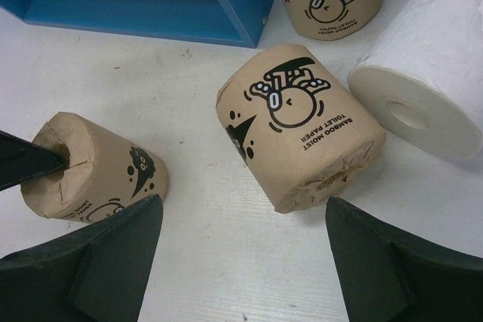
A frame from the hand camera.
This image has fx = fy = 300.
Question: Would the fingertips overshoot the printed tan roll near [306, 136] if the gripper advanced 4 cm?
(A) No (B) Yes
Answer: A

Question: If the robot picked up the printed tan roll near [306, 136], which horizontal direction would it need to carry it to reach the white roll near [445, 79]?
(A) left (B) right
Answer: B

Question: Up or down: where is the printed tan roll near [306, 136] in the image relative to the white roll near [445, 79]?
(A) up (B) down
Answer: B

